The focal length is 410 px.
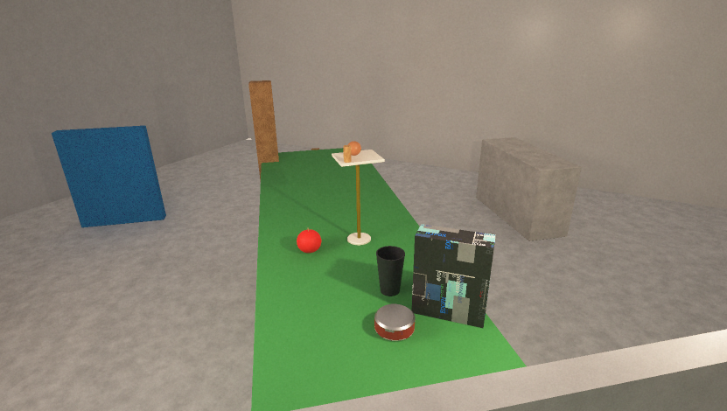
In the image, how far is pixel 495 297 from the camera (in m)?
2.102

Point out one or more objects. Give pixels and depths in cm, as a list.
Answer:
- can (394, 322): 84.4 cm
- box (451, 274): 85.0 cm
- cup (390, 269): 94.3 cm

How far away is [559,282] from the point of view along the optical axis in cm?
222.2

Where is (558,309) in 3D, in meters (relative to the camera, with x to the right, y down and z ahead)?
(0.955, 0.508, 2.013)

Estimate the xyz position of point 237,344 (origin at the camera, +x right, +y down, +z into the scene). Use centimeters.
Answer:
(-55.5, 61.7, 181.3)

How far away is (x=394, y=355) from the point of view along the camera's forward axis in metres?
0.807

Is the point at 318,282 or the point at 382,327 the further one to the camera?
the point at 318,282

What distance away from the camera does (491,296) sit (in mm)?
2109

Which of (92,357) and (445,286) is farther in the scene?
(92,357)

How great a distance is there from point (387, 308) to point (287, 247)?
1.428 feet

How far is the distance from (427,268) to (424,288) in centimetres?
5.2

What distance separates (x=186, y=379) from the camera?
1.641 m

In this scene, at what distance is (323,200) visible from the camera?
1.522 metres

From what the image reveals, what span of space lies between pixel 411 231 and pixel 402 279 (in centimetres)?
27.0

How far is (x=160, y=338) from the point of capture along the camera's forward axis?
1854 mm

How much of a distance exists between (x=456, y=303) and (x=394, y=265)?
0.517 ft

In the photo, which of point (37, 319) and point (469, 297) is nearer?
point (469, 297)

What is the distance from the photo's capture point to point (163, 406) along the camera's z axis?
1525 millimetres
